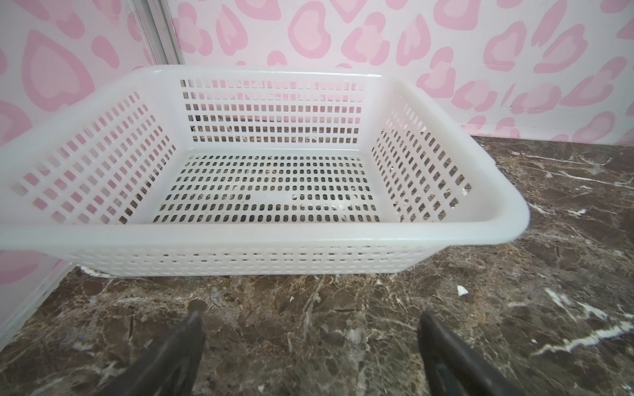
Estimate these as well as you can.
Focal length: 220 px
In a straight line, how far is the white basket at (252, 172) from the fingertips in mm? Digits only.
241

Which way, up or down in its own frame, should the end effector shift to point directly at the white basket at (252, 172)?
down

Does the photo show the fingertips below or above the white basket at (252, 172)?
below

